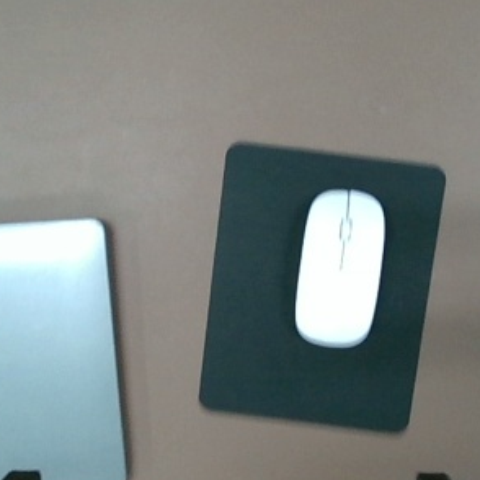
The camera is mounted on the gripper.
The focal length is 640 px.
As a diptych made by cutting this image in two, which panel omits the white mouse, left or right?
Left
If the white mouse gets towed away from the middle of the image, which side goes last, right or left?
Left
